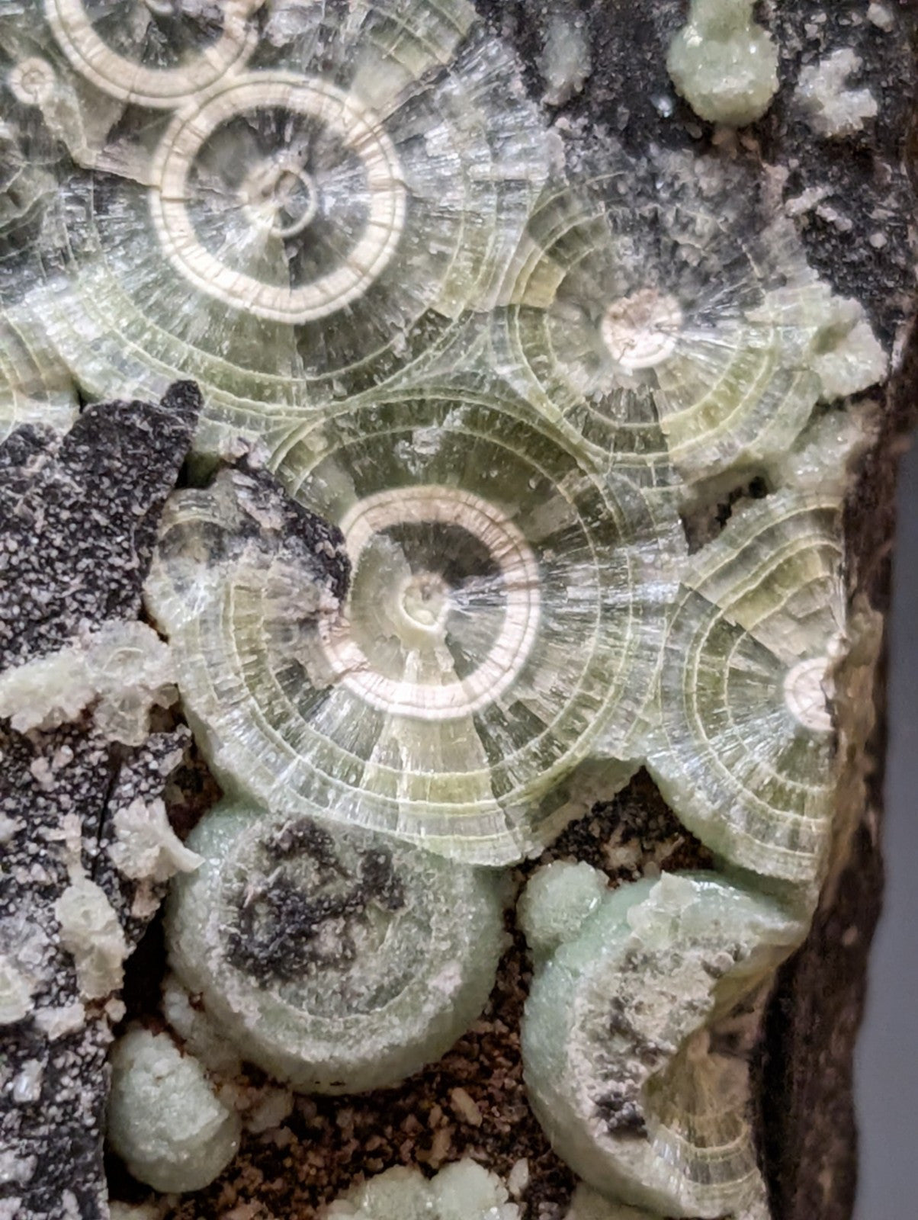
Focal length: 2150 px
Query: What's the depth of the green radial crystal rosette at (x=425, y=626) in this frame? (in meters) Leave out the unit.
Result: 0.061
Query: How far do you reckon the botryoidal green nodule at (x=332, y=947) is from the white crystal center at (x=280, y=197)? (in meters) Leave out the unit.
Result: 0.021
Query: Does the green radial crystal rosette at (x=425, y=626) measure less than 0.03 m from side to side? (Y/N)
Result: Y
